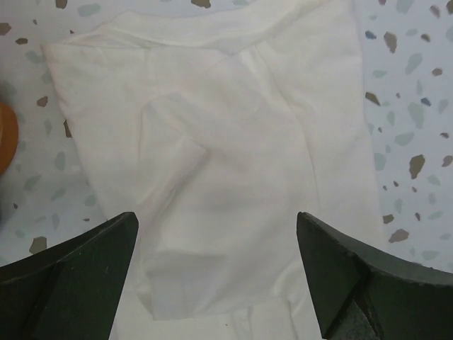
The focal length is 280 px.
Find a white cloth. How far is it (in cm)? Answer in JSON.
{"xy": [253, 85], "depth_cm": 25.9}
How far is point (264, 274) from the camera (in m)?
0.258
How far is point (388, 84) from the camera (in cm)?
26.5
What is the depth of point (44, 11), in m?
0.251
